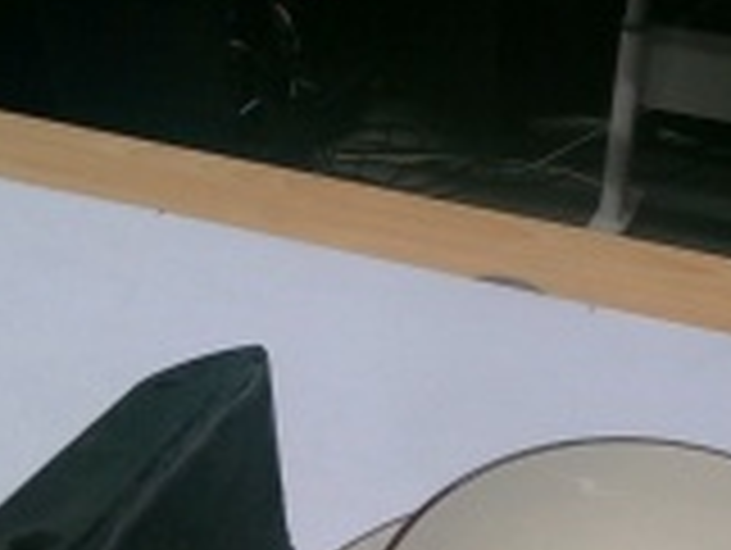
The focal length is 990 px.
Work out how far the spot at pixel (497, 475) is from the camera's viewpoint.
about 212 mm
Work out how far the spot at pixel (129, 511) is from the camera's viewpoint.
about 72 mm
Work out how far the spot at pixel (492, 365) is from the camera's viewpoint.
about 368 mm
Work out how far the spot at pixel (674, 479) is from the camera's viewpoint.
about 220 mm
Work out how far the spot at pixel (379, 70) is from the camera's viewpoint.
about 2156 mm
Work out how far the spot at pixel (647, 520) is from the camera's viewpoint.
about 226 mm
